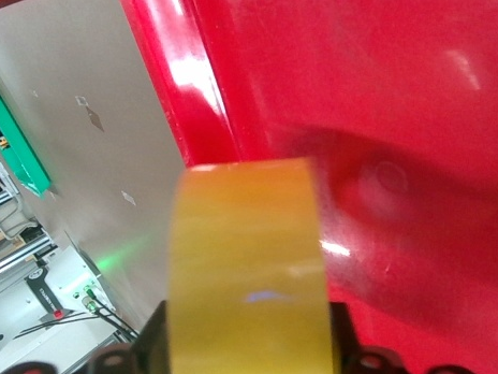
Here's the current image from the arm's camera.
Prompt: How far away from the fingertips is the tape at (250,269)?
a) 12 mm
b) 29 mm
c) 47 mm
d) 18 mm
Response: c) 47 mm

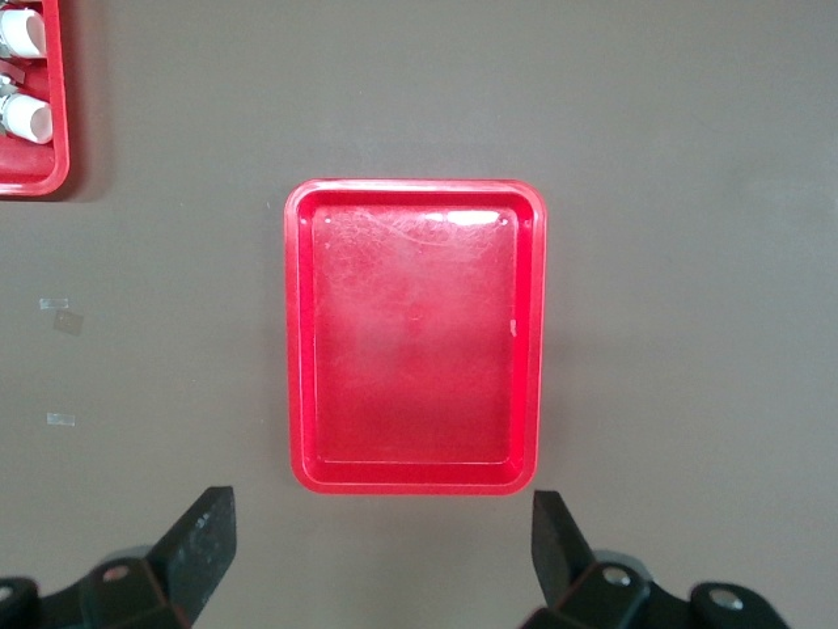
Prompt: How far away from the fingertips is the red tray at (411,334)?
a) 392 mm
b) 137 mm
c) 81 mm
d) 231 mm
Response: a) 392 mm

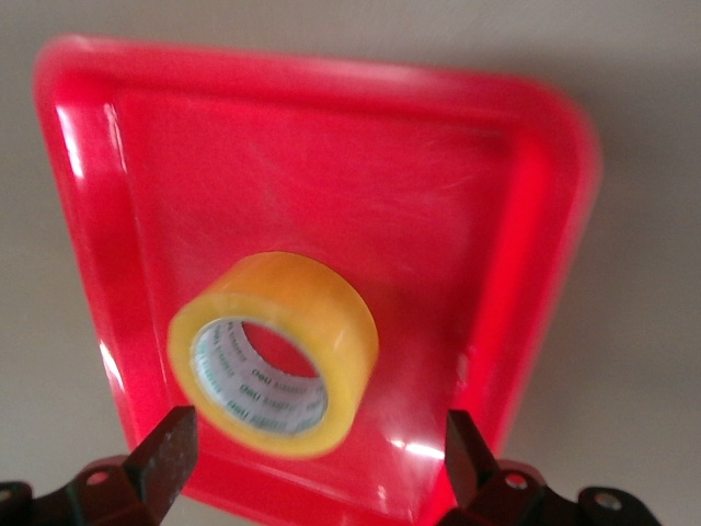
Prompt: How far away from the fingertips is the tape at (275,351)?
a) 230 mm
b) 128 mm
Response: b) 128 mm

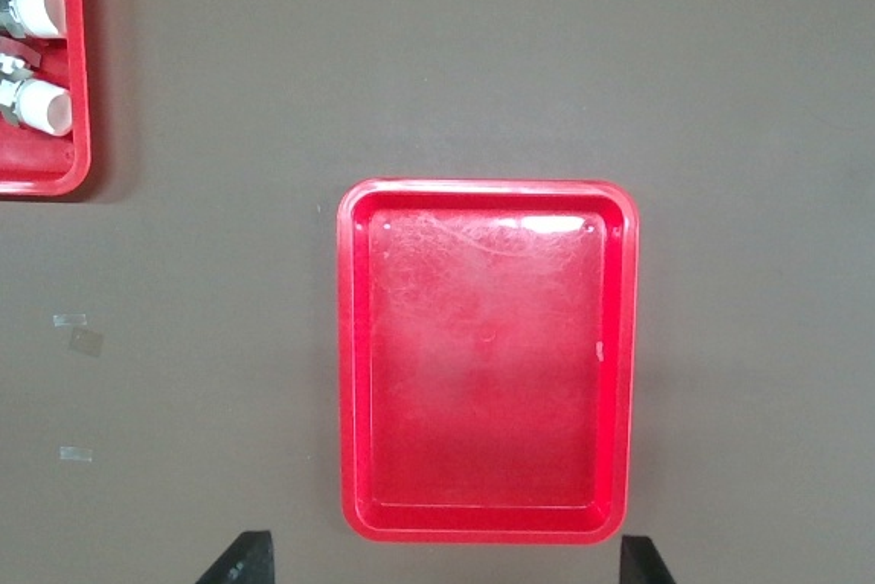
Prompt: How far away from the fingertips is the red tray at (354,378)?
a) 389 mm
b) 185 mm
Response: a) 389 mm

